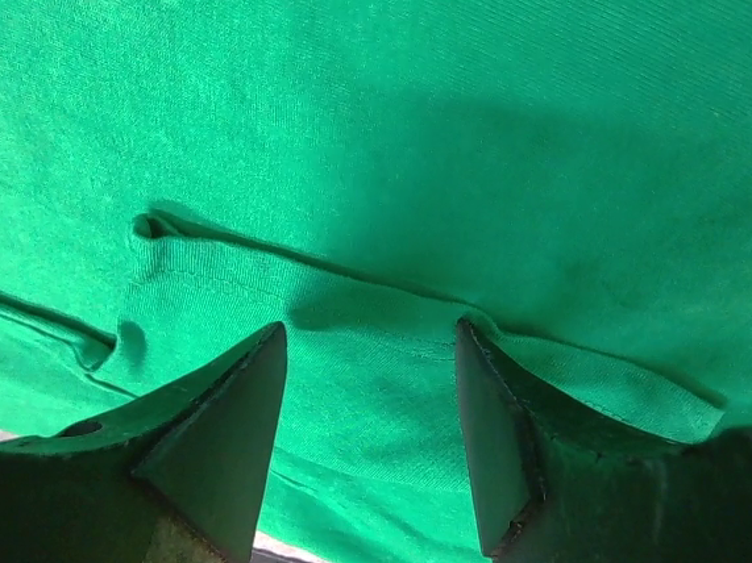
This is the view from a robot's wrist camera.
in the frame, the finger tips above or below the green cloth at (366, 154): Below.
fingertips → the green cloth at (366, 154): 0.06 metres.
